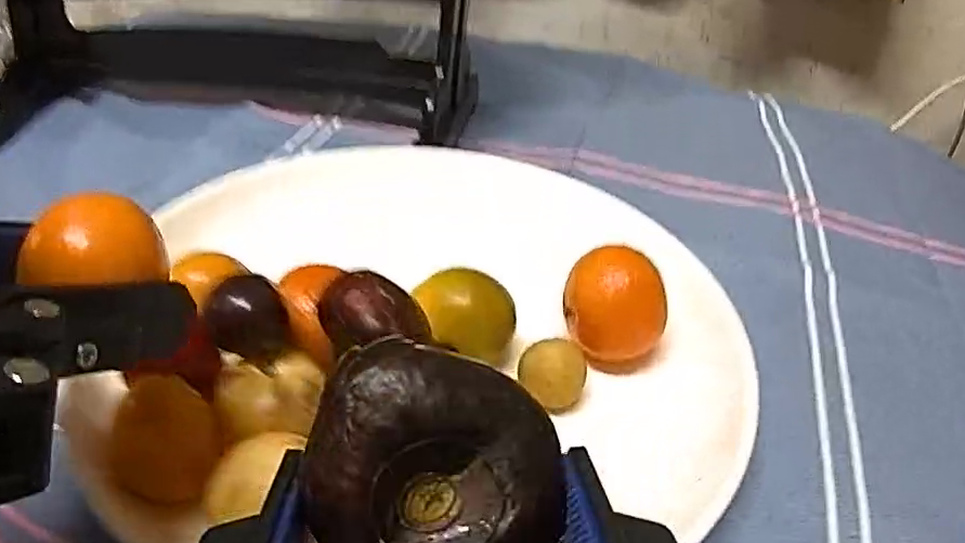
Were the orange near (x=614, y=292) swapped with the dark purple fruit near (x=362, y=307), would the orange near (x=614, y=292) move toward the right side of the frame?
Answer: No.
Which side edge of the image is the dark purple fruit near (x=362, y=307) not nearer to than the orange near (x=614, y=292), left or right?
Answer: Right.
